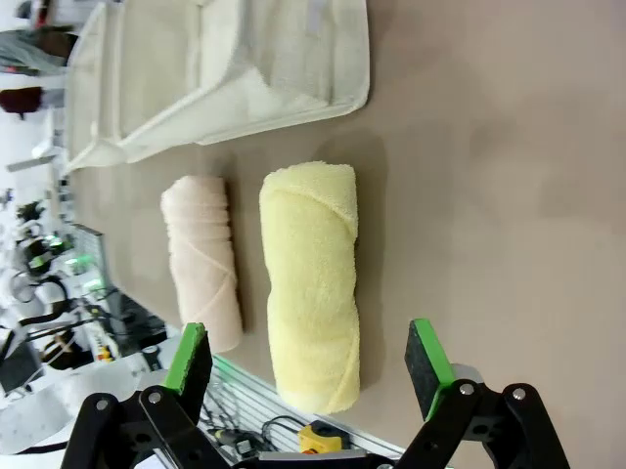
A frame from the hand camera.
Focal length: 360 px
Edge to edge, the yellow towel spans 68 millimetres.
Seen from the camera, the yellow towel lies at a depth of 266 millimetres.
